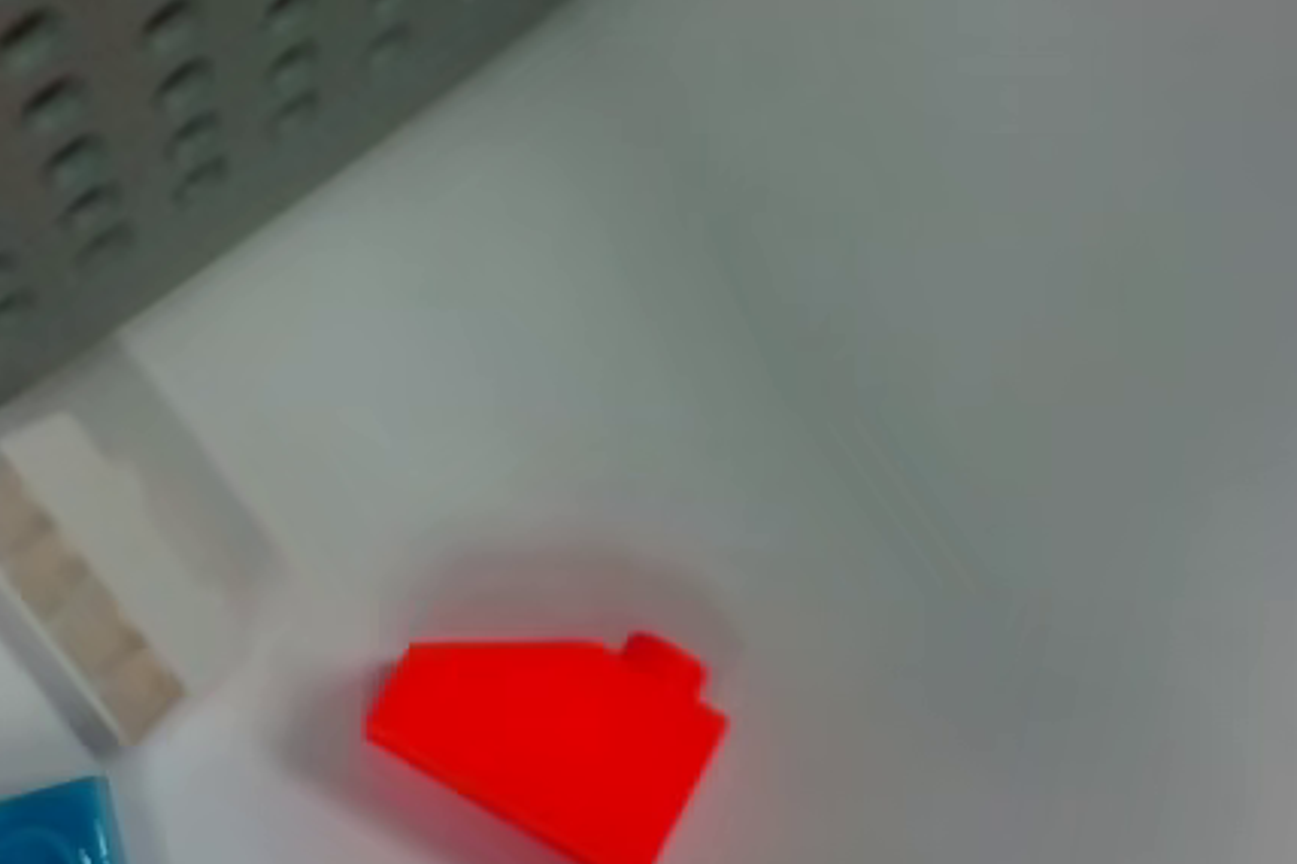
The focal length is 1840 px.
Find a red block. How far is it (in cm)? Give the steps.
Location: (580, 741)
Endpoints: (438, 643), (688, 790)
Size in pixels = sqrt((688 - 438)^2 + (790 - 643)^2) = 290 px
True size: about 2.8 cm
Distance = focal length * true size / size in pixels = 1840 * 2.8 / 290 = 17.8 cm
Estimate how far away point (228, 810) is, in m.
0.191
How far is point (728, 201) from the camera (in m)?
0.200
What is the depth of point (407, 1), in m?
0.157
